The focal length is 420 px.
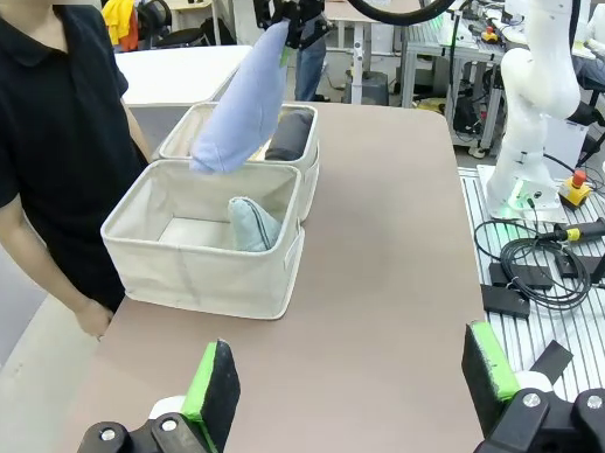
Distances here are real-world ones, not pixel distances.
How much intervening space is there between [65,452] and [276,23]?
26.66 inches

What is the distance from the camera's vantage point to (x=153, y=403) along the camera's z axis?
532 millimetres

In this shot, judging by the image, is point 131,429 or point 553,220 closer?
point 131,429

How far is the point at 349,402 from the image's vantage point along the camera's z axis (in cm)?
53.4

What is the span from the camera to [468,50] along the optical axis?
2.120 meters

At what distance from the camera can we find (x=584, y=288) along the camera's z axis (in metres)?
0.789

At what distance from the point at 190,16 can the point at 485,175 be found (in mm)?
3845

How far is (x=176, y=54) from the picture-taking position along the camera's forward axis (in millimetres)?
1682

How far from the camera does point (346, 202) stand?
2.785 ft

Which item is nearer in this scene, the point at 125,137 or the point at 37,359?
the point at 125,137

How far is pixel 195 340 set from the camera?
61.2 cm

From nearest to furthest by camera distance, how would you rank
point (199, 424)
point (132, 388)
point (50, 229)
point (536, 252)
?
point (199, 424) < point (132, 388) < point (50, 229) < point (536, 252)

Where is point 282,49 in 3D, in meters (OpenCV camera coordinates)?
(-0.030, -0.256, 0.577)

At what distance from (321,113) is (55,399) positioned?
1445 mm

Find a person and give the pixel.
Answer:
(30, 137)

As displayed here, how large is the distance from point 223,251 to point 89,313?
47.9cm

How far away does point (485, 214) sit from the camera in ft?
3.424

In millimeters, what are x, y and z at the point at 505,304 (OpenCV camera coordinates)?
(419, 161, 800)
